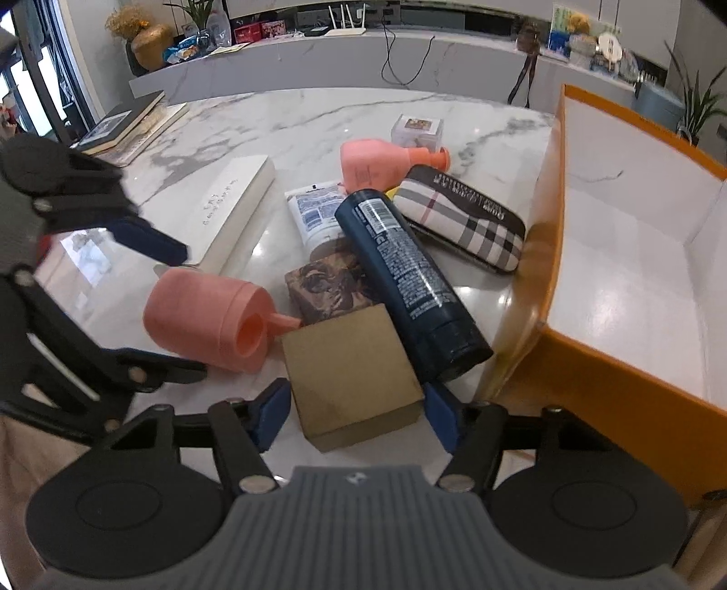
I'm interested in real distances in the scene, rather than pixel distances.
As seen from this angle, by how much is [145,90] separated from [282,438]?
2.641m

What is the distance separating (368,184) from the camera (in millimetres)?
293

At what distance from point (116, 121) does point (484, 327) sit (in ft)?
2.237

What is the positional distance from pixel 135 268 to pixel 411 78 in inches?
62.28

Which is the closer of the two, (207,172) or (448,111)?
(207,172)

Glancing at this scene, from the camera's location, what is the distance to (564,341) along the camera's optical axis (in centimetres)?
8.4

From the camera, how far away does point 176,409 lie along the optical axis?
0.197 m

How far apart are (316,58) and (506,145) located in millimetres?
1530

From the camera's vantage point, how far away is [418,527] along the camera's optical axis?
4.4cm

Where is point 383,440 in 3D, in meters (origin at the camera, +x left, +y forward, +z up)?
(-0.013, 0.181, -0.076)

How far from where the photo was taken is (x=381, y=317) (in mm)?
174

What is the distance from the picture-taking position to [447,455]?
0.570ft

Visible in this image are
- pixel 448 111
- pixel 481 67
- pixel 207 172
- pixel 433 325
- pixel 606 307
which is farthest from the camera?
pixel 481 67

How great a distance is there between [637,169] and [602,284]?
0.144 metres

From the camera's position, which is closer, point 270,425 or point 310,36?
point 270,425

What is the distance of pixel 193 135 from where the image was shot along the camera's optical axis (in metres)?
0.445

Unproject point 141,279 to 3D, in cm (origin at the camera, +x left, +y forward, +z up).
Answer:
(20.3, 26.8, 2.4)

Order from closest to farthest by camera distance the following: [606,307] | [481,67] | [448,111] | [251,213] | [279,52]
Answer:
[606,307] < [251,213] < [448,111] < [481,67] < [279,52]

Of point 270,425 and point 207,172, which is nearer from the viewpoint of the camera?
point 270,425

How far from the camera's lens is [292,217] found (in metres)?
0.295

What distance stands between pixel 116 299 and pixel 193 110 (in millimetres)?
465

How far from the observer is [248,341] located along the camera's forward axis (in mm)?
189

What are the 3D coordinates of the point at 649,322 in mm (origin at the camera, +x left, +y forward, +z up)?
(-237, 206, -14)
